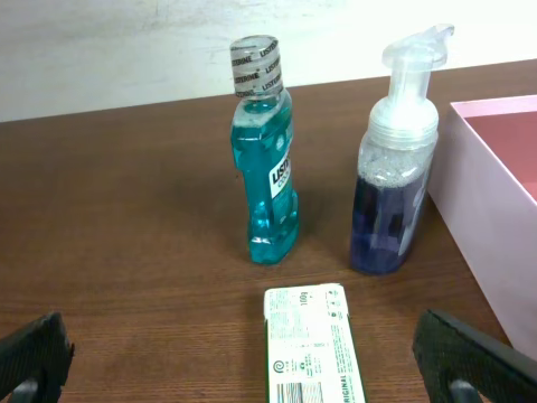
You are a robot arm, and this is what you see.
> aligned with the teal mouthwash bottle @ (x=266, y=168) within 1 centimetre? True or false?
False
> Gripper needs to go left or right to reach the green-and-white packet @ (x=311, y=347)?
Right
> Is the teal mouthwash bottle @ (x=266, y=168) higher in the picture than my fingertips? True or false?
True
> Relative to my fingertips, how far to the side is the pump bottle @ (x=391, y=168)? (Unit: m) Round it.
Right: 0.09 metres
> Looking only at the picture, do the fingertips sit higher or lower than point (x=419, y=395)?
Higher
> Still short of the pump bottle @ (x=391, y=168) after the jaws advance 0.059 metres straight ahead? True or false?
True
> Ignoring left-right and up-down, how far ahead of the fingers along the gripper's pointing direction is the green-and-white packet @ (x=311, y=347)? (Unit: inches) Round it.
Roughly 4 inches
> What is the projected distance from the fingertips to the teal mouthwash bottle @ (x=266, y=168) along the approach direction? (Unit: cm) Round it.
Roughly 17 centimetres
